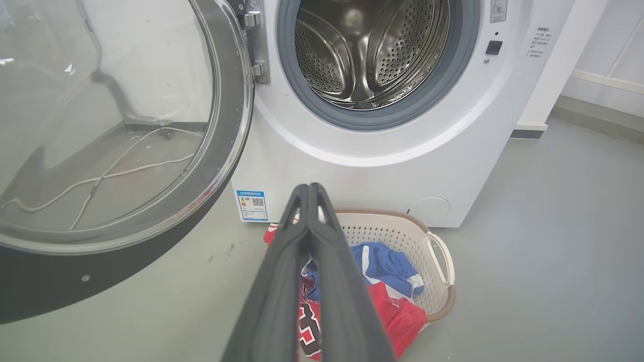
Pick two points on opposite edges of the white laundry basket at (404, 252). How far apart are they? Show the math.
Real size ≈ 24.5 cm
Edges: (364, 209), (453, 304)
Apparent size = sqrt((453 - 364)^2 + (304 - 209)^2) = 130 px
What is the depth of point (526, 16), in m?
0.376
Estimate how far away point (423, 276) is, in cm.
50.9
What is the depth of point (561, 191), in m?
0.851
